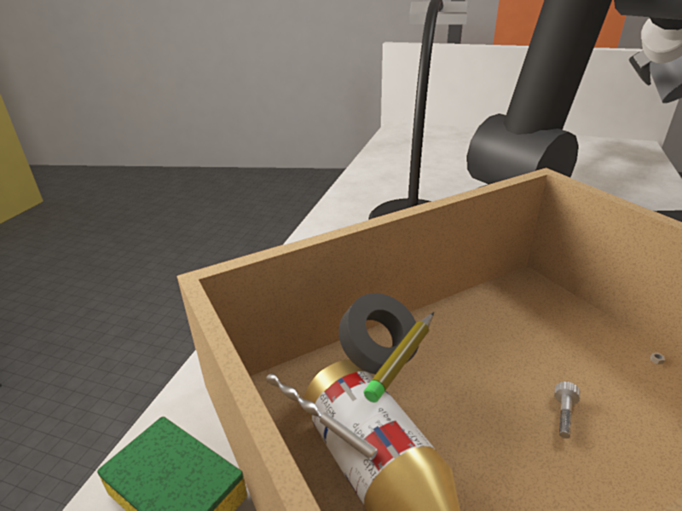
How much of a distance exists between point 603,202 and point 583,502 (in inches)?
10.68

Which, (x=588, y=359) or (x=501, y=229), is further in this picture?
(x=501, y=229)

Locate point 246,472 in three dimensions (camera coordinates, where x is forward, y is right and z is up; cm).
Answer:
(31.3, -6.2, -14.3)

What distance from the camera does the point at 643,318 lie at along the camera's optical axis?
45.5 cm

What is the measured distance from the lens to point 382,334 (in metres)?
0.472

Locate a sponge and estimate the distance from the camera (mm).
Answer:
(171, 473), 321 mm

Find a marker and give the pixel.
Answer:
(397, 360)

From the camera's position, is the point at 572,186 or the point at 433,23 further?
the point at 433,23

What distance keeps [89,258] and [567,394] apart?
217.6cm

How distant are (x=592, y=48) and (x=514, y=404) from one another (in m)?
0.415

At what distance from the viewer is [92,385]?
4.883ft

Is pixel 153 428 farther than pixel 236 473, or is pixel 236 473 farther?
pixel 153 428

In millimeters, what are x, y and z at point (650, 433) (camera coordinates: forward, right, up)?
(369, 241, -139)

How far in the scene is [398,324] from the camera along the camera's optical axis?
37.6 centimetres

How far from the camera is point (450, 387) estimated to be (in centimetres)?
41.3

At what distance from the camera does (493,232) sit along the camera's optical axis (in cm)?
50.6

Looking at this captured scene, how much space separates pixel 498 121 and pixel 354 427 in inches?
17.70

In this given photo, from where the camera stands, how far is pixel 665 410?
1.271 feet

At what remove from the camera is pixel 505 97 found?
3.188ft
